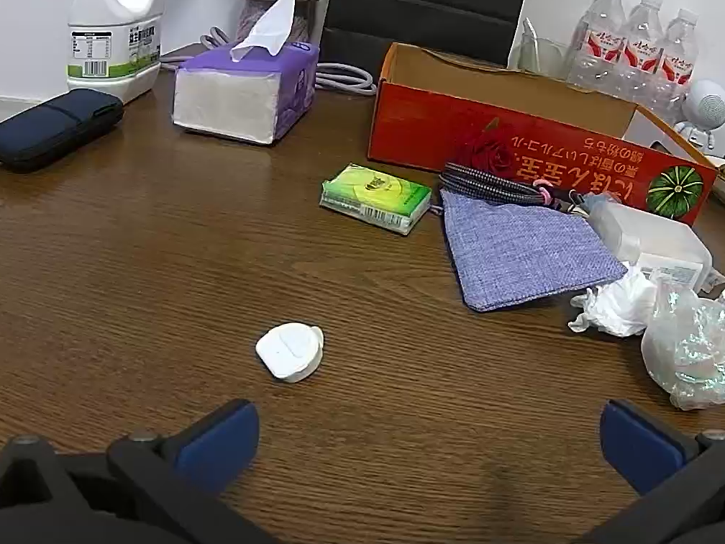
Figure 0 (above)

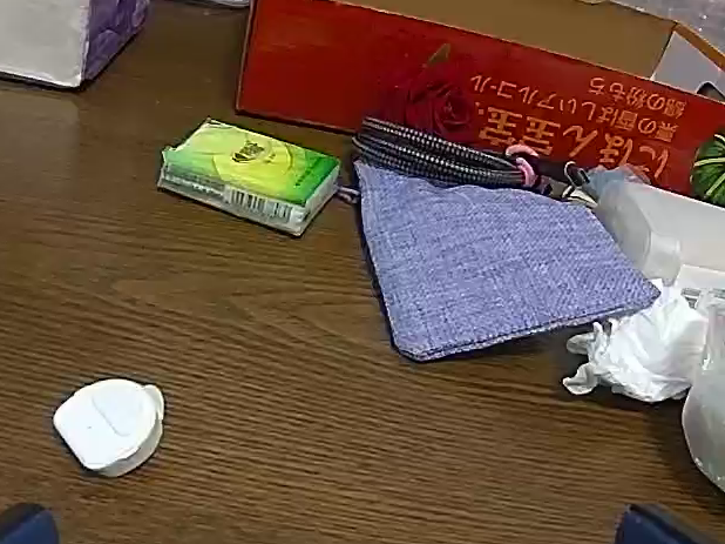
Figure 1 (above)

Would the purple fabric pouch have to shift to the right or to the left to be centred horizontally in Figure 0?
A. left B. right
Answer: A
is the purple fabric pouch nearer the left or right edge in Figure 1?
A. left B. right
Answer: B
